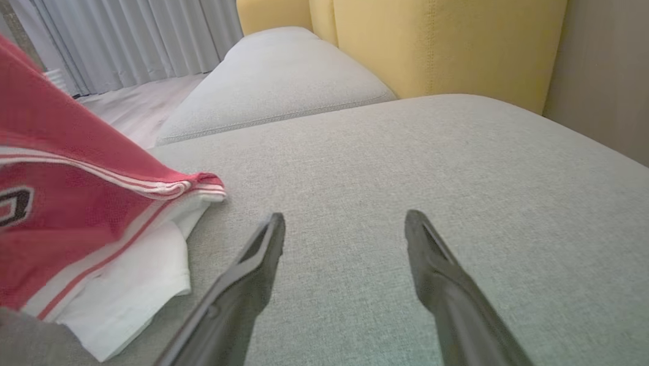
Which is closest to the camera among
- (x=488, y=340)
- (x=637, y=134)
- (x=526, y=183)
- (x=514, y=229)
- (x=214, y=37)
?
(x=488, y=340)

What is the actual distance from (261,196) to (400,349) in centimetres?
17.9

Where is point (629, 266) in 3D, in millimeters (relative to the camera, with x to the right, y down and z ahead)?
(195, 53, 175)

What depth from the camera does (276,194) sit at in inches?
11.15

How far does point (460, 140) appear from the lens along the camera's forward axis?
329 millimetres

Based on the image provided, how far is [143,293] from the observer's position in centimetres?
19.7

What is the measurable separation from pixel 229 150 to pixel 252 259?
318 mm

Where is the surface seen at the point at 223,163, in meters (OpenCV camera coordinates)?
(-0.115, -0.022, 0.352)

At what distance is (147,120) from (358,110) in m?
2.081

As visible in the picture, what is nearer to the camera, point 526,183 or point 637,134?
point 526,183

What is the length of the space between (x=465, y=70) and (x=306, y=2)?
2.362m

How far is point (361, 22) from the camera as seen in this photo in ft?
3.276

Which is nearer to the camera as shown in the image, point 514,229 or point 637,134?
point 514,229

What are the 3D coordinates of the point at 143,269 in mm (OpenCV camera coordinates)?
(-126, 60, 212)

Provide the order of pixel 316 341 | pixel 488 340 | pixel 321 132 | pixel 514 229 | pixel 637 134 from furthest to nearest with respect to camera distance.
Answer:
1. pixel 637 134
2. pixel 321 132
3. pixel 514 229
4. pixel 316 341
5. pixel 488 340

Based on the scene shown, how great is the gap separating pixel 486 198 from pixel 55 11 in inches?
172.59

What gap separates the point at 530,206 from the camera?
0.750 ft

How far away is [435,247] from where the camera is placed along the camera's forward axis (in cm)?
8.9

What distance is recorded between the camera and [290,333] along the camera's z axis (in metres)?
0.171

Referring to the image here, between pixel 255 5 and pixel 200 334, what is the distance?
9.700 ft

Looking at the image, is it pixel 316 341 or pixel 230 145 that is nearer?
pixel 316 341

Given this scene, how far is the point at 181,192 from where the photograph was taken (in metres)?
0.257

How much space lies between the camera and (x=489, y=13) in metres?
0.548
